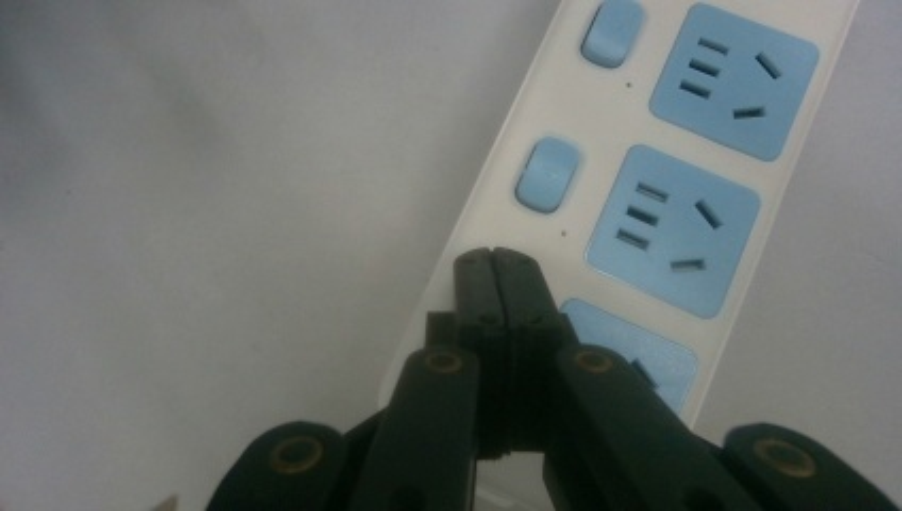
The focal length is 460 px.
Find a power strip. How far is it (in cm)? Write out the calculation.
Pixel: (630, 186)
Endpoints: (492, 151), (759, 258)
Apparent span = √((759 - 492)² + (258 - 151)²) = 288 px
Physical span ≈ 6.9 cm
Depth = focal length · physical span / apparent span = 460 · 6.9 / 288 = 11.0 cm
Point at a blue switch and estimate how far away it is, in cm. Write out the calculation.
Pixel: (552, 165)
Endpoints: (531, 209), (563, 141)
Apparent span = √((563 - 531)² + (209 - 141)²) = 75 px
Physical span ≈ 1.8 cm
Depth = focal length · physical span / apparent span = 460 · 1.8 / 75 = 11.0 cm
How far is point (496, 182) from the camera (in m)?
0.115
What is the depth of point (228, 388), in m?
0.139
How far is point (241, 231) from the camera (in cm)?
14.6
